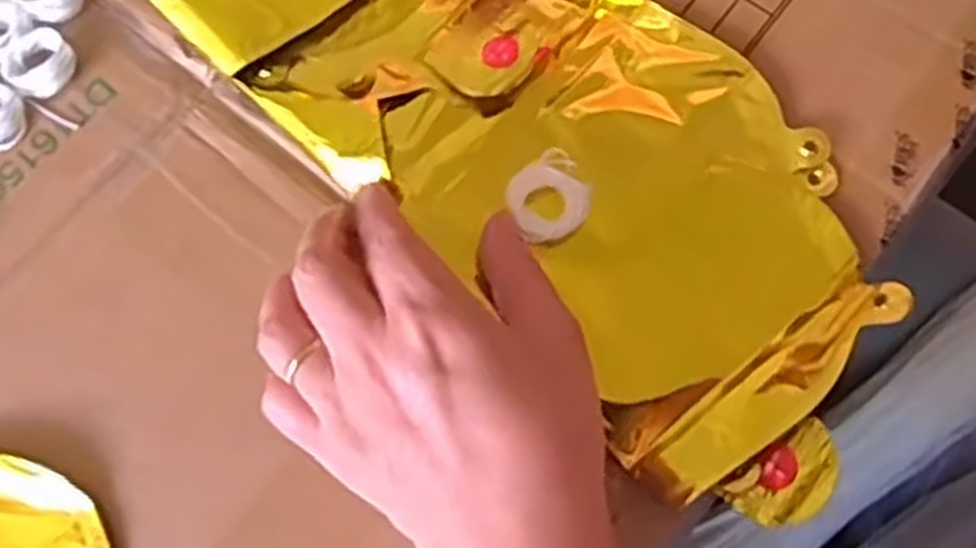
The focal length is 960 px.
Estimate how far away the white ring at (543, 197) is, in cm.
36.2
